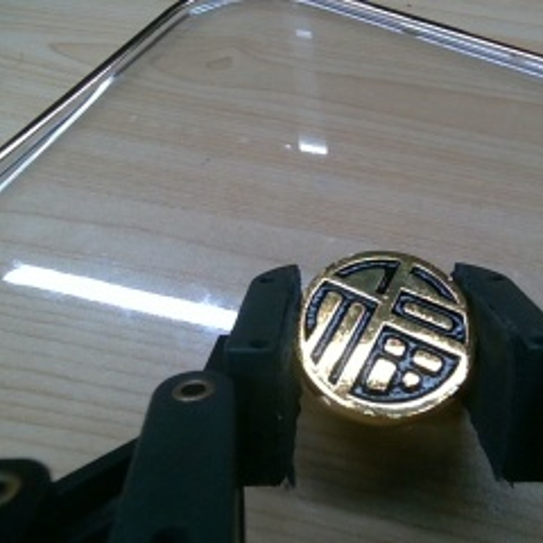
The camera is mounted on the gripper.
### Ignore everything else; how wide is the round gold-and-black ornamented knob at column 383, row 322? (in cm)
2.9 cm

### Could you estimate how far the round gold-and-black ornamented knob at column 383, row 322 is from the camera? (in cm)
8.6 cm

